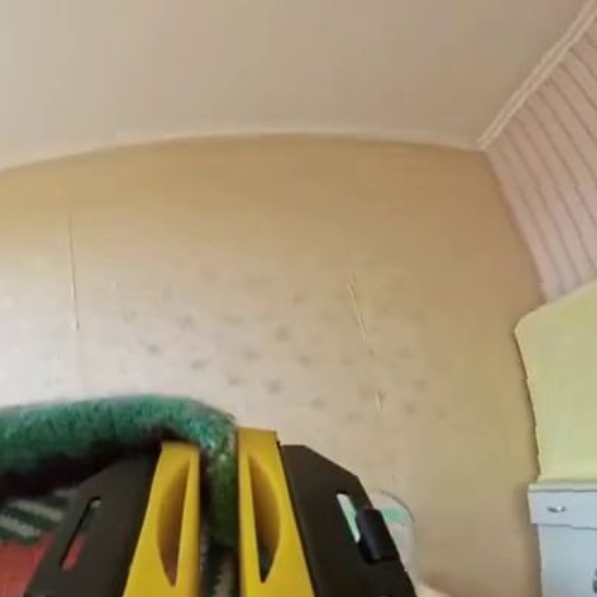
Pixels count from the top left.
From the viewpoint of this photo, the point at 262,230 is 7.2 feet away.
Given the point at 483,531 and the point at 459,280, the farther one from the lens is the point at 459,280.
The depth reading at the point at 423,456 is 6.4 feet.
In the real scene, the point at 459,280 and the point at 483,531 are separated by 4.5 feet, point to point.
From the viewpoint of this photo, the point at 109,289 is 6.2 feet away.
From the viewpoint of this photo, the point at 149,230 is 6.8 feet away.
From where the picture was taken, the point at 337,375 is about 6.5 feet away.
